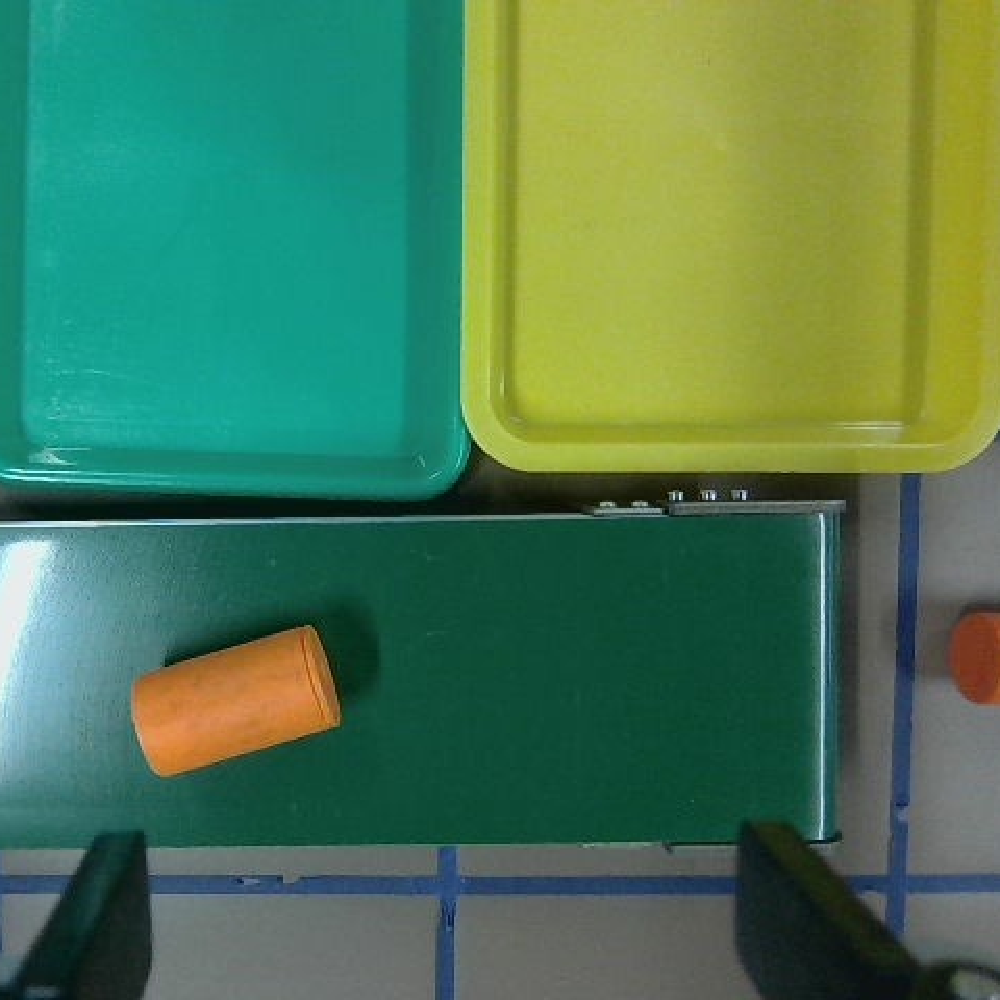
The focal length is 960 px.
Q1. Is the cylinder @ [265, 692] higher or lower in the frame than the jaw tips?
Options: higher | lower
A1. higher

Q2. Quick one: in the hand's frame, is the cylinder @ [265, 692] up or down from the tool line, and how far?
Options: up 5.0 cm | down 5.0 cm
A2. down 5.0 cm

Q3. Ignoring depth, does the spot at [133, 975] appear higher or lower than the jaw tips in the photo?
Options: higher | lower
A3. lower

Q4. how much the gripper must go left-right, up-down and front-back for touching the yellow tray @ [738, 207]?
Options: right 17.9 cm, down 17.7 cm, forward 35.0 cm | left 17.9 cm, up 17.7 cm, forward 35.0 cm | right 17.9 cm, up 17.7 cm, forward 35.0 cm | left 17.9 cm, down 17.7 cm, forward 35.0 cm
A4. right 17.9 cm, up 17.7 cm, forward 35.0 cm

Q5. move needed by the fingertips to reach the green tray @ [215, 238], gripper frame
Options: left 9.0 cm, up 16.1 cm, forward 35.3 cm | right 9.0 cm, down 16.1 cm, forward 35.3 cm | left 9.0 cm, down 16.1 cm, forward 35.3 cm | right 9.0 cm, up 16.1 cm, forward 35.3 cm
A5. left 9.0 cm, up 16.1 cm, forward 35.3 cm

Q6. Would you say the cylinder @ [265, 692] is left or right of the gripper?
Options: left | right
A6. left

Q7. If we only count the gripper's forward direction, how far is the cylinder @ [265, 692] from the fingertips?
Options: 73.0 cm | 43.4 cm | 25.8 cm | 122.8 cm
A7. 25.8 cm

